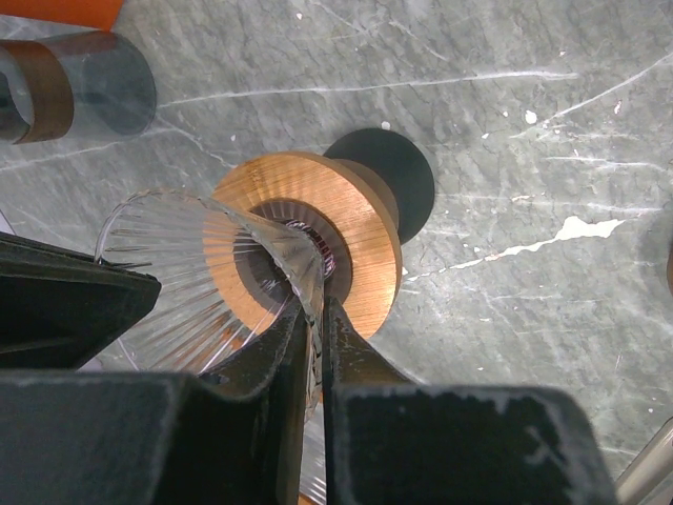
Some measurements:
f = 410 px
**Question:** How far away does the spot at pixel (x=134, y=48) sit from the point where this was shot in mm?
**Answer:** The camera is 342 mm from the spot at pixel (x=134, y=48).

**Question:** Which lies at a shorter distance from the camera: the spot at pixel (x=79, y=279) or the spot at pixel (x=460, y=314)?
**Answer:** Pretty sure it's the spot at pixel (x=79, y=279).

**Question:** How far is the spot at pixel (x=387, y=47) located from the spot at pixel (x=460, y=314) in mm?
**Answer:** ~204 mm

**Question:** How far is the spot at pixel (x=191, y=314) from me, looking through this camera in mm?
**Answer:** Somewhere near 190 mm.

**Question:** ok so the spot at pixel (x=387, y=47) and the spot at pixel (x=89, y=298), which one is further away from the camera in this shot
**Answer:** Farther: the spot at pixel (x=387, y=47)

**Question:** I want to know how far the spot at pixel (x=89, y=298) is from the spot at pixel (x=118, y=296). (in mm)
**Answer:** They're about 11 mm apart.

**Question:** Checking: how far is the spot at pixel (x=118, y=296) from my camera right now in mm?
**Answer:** The camera is 146 mm from the spot at pixel (x=118, y=296).

